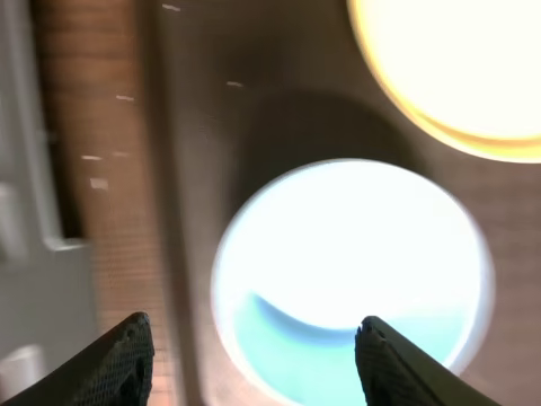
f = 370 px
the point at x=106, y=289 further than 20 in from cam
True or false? False.
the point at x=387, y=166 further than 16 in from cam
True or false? False.
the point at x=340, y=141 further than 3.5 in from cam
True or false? True.
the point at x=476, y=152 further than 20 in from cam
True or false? False.
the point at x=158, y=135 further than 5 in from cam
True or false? True.
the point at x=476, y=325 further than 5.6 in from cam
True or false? True.
